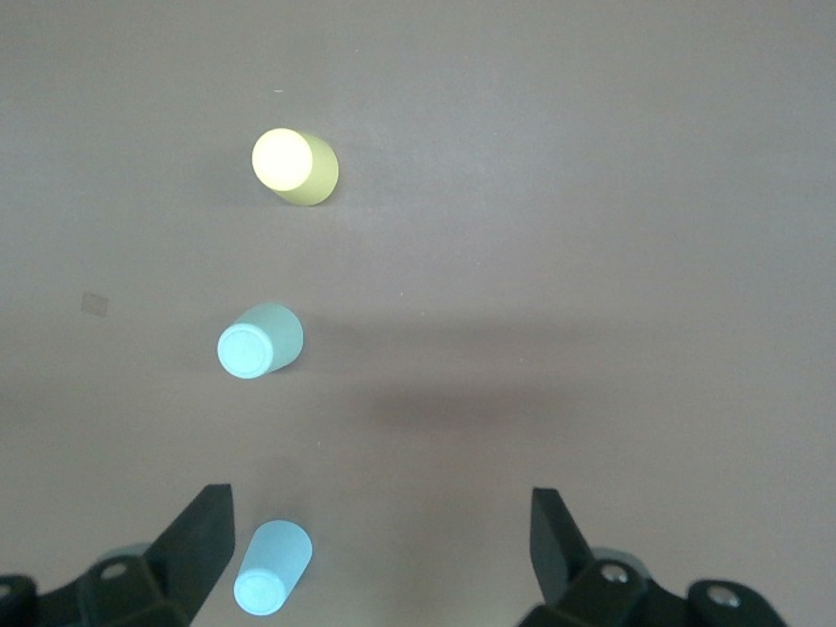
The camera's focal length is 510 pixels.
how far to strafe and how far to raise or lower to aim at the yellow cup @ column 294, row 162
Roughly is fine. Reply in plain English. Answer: The planar move that aligns the end effector with the yellow cup @ column 294, row 162 is 104mm to the left and 165mm up.
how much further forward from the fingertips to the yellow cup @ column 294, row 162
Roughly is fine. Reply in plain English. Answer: Depth-wise, along the approach, the yellow cup @ column 294, row 162 lies in front of the fingers by 326mm.
